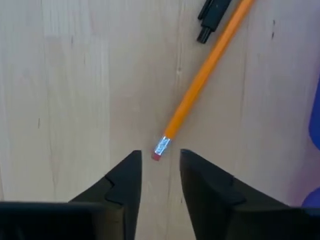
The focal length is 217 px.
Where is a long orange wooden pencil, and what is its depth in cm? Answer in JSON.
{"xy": [199, 90], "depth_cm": 14.5}
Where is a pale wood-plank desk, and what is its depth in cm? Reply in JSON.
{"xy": [52, 100], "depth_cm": 16.1}
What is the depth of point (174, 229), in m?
0.175
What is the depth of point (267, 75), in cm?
14.5
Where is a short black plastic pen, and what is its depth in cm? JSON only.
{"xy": [214, 19], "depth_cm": 13.5}
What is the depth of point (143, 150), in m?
0.163
